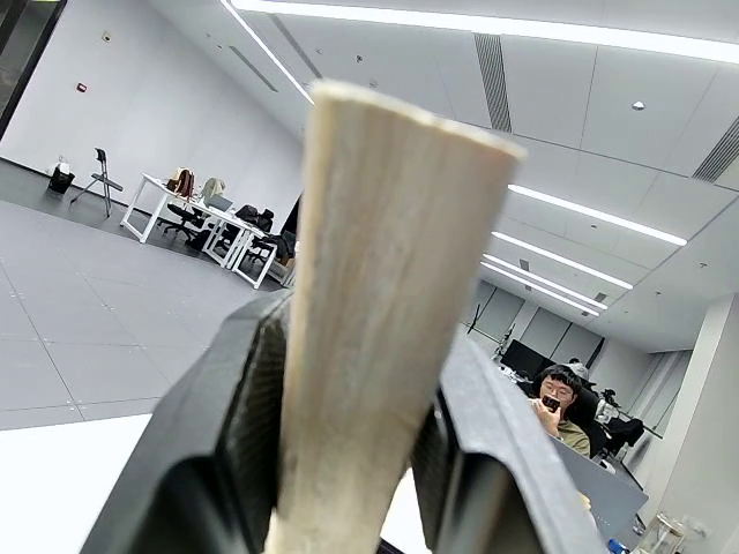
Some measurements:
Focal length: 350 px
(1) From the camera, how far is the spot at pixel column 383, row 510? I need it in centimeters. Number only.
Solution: 7.1
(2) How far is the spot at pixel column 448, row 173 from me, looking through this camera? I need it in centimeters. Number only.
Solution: 5.4
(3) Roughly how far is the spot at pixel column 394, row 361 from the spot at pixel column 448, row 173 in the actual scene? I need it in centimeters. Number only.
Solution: 3.1
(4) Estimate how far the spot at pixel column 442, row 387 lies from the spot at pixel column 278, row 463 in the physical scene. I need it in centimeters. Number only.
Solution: 3.5
